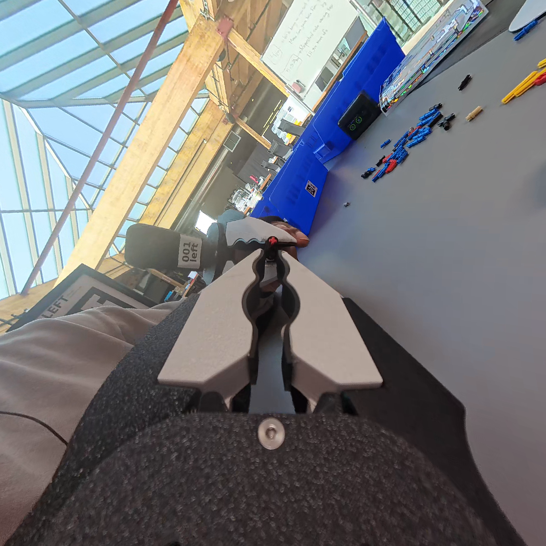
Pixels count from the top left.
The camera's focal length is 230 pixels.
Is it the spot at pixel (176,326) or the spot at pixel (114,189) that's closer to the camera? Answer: spot at pixel (176,326)
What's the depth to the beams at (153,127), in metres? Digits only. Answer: 4.68
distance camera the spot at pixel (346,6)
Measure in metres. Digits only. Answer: 2.28
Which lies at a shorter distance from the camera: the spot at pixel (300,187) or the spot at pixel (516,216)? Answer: spot at pixel (516,216)
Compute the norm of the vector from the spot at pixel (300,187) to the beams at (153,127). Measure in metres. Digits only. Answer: 5.62
